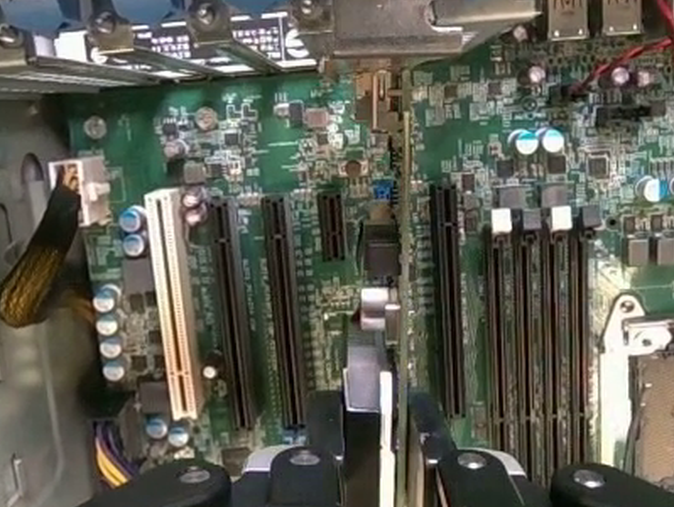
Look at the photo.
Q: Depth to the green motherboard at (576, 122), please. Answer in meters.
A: Around 0.239 meters.
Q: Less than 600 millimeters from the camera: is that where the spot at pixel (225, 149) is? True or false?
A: true
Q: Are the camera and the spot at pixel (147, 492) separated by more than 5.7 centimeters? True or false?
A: true
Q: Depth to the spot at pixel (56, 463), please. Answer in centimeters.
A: 23.5 centimeters or so.
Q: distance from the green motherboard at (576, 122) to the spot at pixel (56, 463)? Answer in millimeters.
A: Roughly 223 millimeters.
